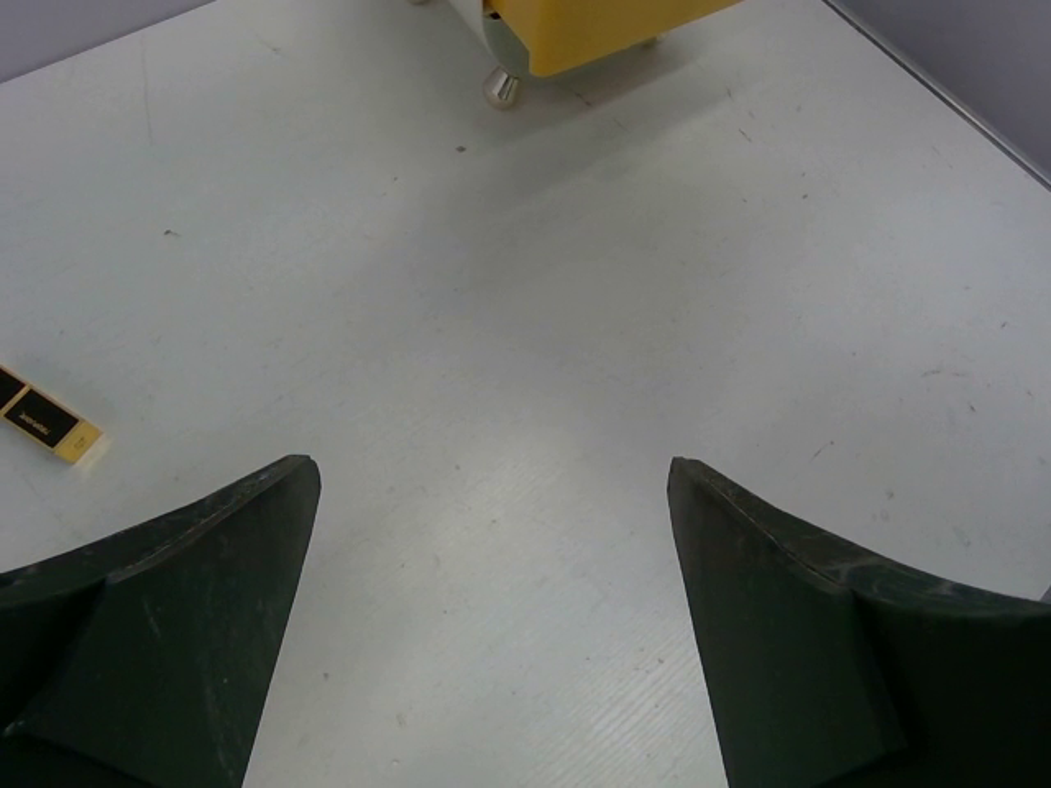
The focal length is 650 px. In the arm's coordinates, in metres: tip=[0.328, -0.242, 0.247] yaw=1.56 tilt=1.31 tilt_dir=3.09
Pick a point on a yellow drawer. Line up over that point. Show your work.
Yellow drawer: pixel (592, 30)
Spot straight below the gripper: (446, 599)
Error right in the image ~ 0.065 m
Error up in the image ~ 0.298 m
Image right, in the arm's axes = (cos(yaw), sin(yaw)) = (cos(1.56), sin(1.56)) = (0.011, 1.000)
Image up, in the arm's axes = (-sin(yaw), cos(yaw)) = (-1.000, 0.011)
Move = error right * image right + error up * image up = 0.065 * (0.011, 1.000) + 0.298 * (-1.000, 0.011) = (-0.297, 0.068) m
Goal = tip + move = (0.328, -0.242) + (-0.297, 0.068) = (0.031, -0.174) m
Length of the move = sqrt((-0.297)**2 + 0.068**2) = 0.305 m
Lined up before the move (within 0.02 m)? 0.305 >= 0.02, so no
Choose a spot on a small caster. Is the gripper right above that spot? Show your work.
Small caster: pixel (501, 86)
Spot straight below the gripper: (446, 599)
Error right in the image ~ 0.024 m
Error up in the image ~ 0.370 m
Image right, in the arm's axes = (cos(yaw), sin(yaw)) = (cos(1.56), sin(1.56)) = (0.011, 1.000)
Image up, in the arm's axes = (-sin(yaw), cos(yaw)) = (-1.000, 0.011)
Move = error right * image right + error up * image up = 0.024 * (0.011, 1.000) + 0.370 * (-1.000, 0.011) = (-0.370, 0.028) m
Goal = tip + move = (0.328, -0.242) + (-0.370, 0.028) = (-0.042, -0.214) m
Length of the move = sqrt((-0.370)**2 + 0.028**2) = 0.371 m
Lined up (within 0.02 m)? 0.371 >= 0.02, so no
